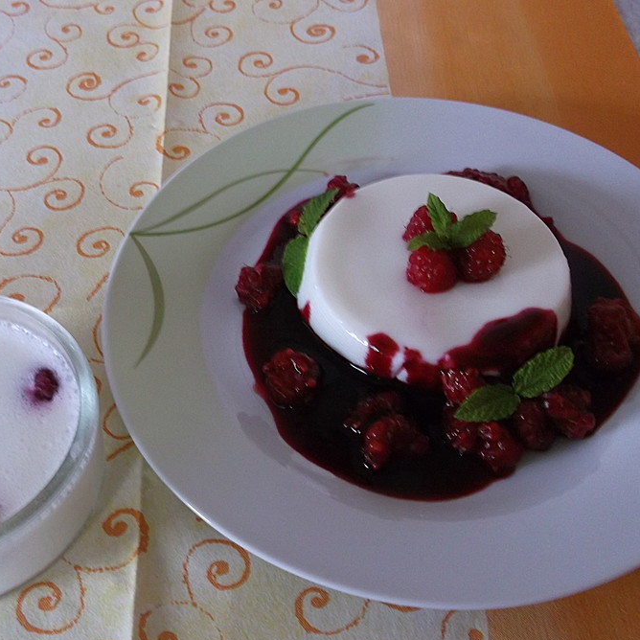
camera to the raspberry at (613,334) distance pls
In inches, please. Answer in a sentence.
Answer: The estimated depth of the raspberry at (613,334) from the camera is 15 in.
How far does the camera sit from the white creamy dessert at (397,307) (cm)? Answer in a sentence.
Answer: The white creamy dessert at (397,307) has a depth from the camera of 39 cm.
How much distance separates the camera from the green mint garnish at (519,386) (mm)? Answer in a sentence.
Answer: From the viewpoint of this photo, the green mint garnish at (519,386) is 366 mm away.
